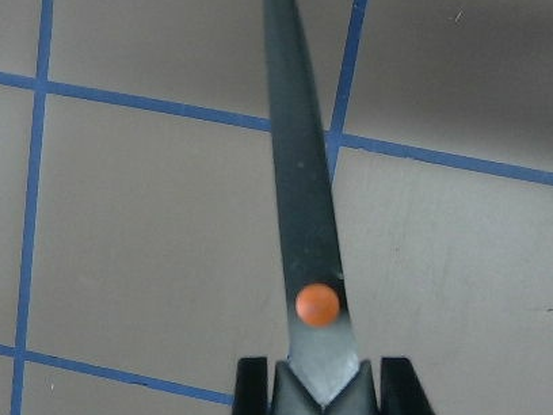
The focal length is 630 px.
Prompt: Is it point (x=44, y=102) or point (x=298, y=64) that's closer to the camera?
Response: That's point (x=298, y=64).

Prompt: What depth would a depth sensor at the camera report for point (x=495, y=191)?
Response: Around 48.1cm.

Prompt: Next: point (x=308, y=387) or point (x=376, y=365), which is closer to the camera?
Response: Point (x=308, y=387) is closer to the camera.

